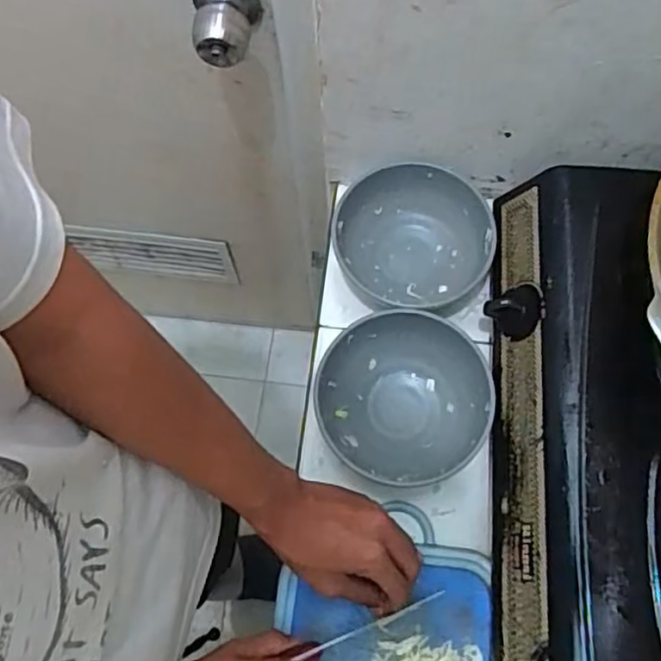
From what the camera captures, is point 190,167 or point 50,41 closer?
point 50,41

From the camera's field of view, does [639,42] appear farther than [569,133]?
No

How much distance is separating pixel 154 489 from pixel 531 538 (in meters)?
0.30

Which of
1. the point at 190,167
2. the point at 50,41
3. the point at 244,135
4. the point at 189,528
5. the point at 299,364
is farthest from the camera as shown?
the point at 299,364

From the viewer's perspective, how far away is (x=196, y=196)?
3.500 ft

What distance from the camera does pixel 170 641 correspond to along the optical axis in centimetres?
48.8

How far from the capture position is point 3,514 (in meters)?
0.34

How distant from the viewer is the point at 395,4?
497 mm

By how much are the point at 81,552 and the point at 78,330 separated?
12.9cm

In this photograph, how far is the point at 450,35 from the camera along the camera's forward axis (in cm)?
52.0

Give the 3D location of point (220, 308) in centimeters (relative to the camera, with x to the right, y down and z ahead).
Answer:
(-23.2, -4.8, 143.6)

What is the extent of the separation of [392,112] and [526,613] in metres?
0.46

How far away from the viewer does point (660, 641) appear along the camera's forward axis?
0.50 meters

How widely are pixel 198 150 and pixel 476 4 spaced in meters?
0.54

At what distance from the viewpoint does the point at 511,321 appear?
24.61 inches

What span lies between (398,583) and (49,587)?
0.900 feet

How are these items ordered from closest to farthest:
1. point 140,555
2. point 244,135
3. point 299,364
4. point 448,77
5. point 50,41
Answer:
point 140,555
point 448,77
point 50,41
point 244,135
point 299,364

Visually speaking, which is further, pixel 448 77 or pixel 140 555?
pixel 448 77

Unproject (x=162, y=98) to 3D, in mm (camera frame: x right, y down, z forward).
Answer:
(-209, -291, 835)

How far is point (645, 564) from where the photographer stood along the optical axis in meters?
0.52

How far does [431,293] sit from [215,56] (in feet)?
1.03

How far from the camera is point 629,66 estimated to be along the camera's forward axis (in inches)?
20.60

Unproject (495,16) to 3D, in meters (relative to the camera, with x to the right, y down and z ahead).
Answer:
(0.128, -0.242, 0.493)
